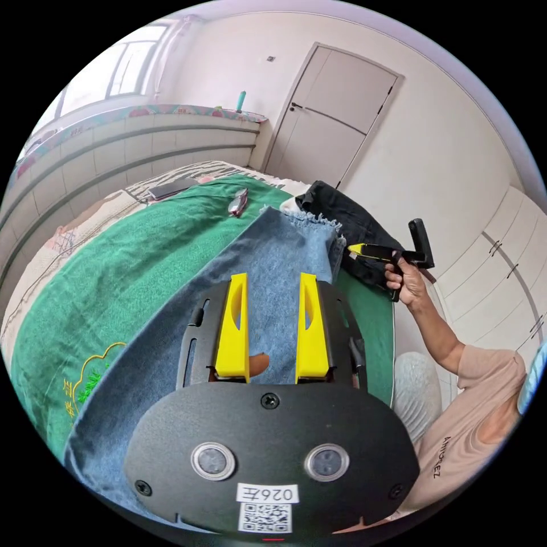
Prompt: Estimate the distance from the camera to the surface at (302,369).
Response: 6.4 centimeters

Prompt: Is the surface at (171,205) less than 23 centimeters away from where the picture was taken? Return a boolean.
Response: false

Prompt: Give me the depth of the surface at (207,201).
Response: 45.3 centimeters

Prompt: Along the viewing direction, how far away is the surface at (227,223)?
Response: 45.1 centimeters

